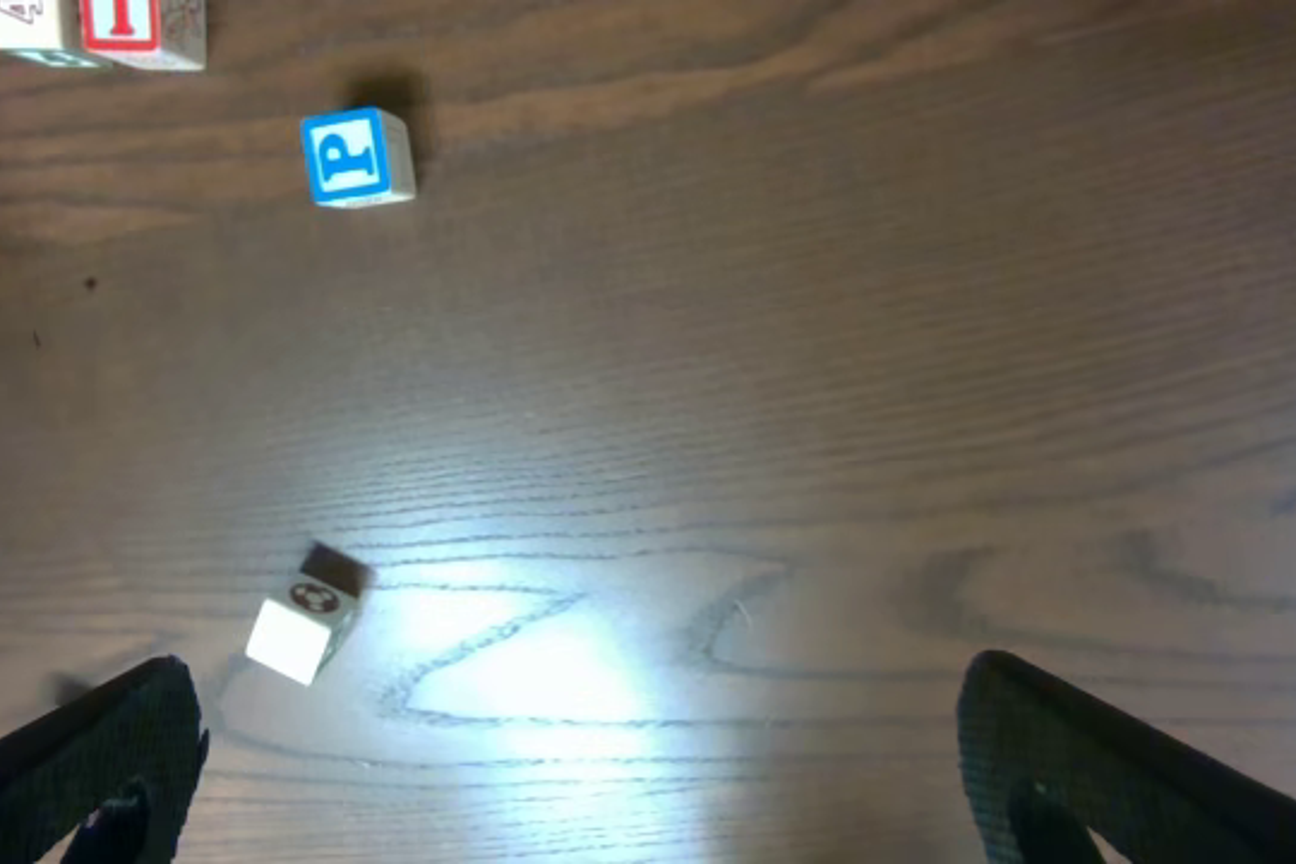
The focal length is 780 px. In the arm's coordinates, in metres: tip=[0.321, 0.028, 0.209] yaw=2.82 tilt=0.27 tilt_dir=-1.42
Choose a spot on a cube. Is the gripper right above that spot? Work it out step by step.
Cube: at (358, 152)
Going straight down, the gripper lands at: (638, 412)
Offset right in the image ≈ -0.098 m
Offset up in the image ≈ 0.095 m
Image right, in the arm's axes = (cos(yaw), sin(yaw)) = (cos(2.82), sin(2.82)) = (-0.949, 0.316)
Image up, in the arm's axes = (-sin(yaw), cos(yaw)) = (-0.316, -0.949)
Move = offset right · image right + offset up · image up = -0.098 · (-0.949, 0.316) + 0.095 · (-0.316, -0.949) = (0.063, -0.121) m
New position = tip + move = (0.321, 0.028) + (0.063, -0.121) = (0.384, -0.093) m
Length of the move = √(0.063² + (-0.121)²) = 0.136 m
Lined up (within 0.02 m)? 0.136 ≥ 0.02, so no
